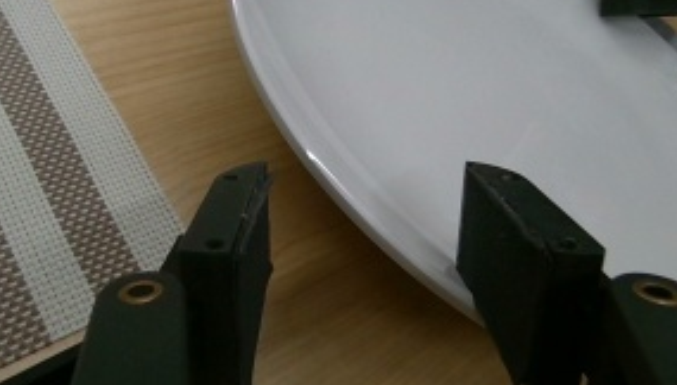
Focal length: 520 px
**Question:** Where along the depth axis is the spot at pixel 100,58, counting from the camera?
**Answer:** 14.9 cm.

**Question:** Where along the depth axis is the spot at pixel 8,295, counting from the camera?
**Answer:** 10.7 cm.

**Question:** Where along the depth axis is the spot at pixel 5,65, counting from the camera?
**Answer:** 13.6 cm.

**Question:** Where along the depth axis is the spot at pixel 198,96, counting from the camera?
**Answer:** 15.5 cm.

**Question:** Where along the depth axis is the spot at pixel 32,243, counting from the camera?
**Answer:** 11.4 cm.

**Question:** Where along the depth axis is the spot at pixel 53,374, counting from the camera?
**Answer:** 6.4 cm.

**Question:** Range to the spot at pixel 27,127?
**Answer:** 12.9 cm.

